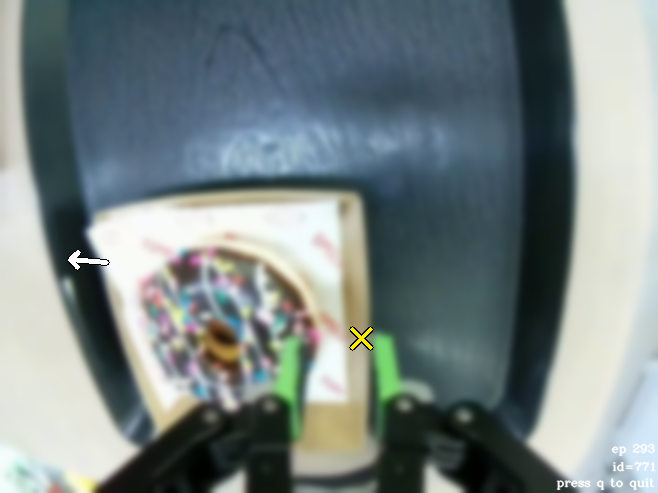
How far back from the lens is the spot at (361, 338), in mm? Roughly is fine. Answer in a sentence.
From where the picture was taken, the spot at (361, 338) is about 179mm away.

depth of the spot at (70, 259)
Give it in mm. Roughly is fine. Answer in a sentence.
The spot at (70, 259) sits 199mm from the camera.

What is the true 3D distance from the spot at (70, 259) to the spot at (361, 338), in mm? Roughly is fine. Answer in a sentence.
The real-world distance between the spot at (70, 259) and the spot at (361, 338) is approximately 178mm.

